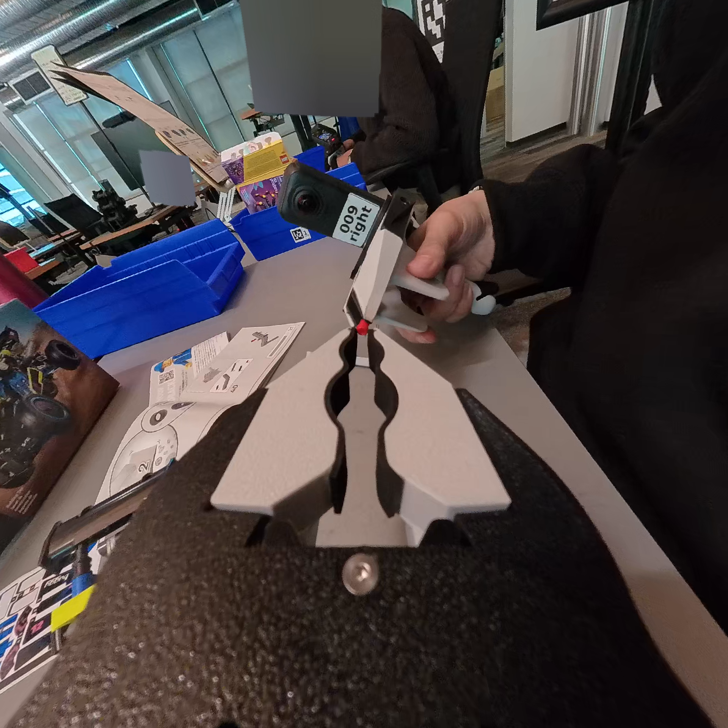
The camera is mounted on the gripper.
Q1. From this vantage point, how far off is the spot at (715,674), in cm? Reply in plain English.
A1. Measured from the camera, the spot at (715,674) is 10.9 cm away.

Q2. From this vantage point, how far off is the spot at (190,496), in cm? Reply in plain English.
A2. Measured from the camera, the spot at (190,496) is 6.6 cm away.

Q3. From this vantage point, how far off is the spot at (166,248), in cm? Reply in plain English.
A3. Measured from the camera, the spot at (166,248) is 60.9 cm away.

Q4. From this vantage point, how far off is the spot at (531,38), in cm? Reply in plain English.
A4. Measured from the camera, the spot at (531,38) is 275.1 cm away.

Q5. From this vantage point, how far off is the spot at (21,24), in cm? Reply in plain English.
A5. Measured from the camera, the spot at (21,24) is 381.3 cm away.

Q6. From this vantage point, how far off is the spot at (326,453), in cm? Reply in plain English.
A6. Measured from the camera, the spot at (326,453) is 7.6 cm away.

